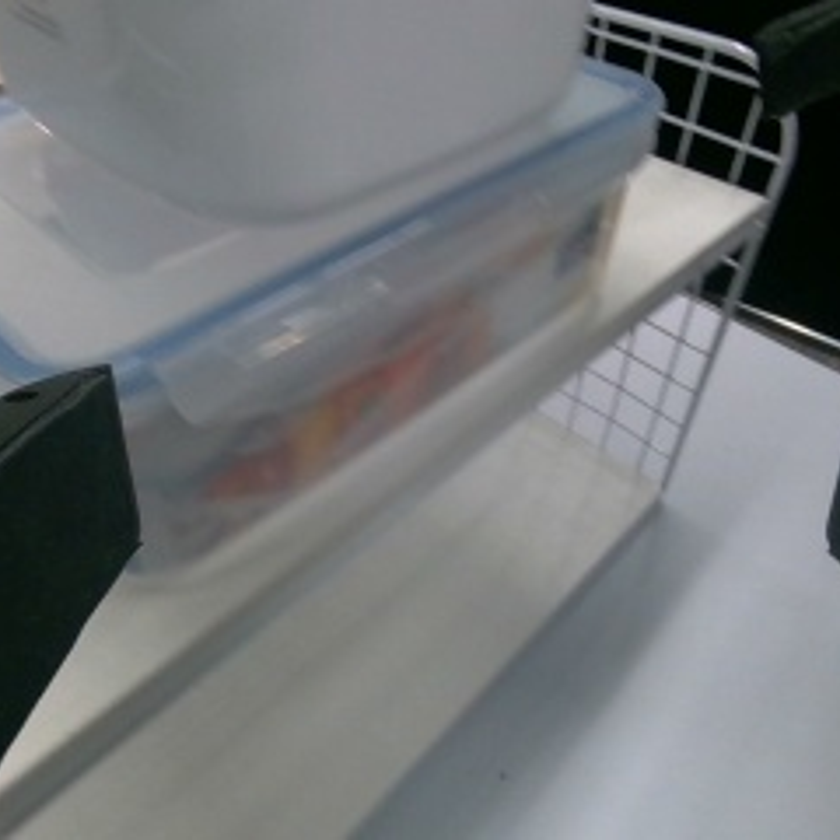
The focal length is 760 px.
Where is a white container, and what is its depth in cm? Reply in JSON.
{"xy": [264, 106], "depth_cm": 12.8}
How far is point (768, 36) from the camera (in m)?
0.212
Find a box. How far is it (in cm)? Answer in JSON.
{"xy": [285, 334], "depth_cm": 14.5}
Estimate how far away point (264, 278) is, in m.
0.144
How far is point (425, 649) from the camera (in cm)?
36.6
